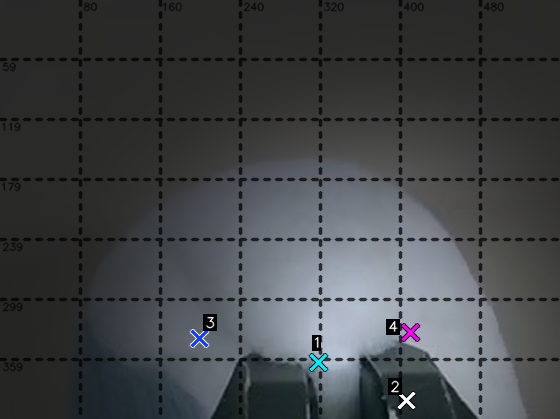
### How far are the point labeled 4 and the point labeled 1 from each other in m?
0.015

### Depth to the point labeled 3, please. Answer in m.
0.097

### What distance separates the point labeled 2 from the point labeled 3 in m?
0.030

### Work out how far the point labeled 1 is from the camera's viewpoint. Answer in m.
0.089

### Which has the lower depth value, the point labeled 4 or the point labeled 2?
point labeled 2

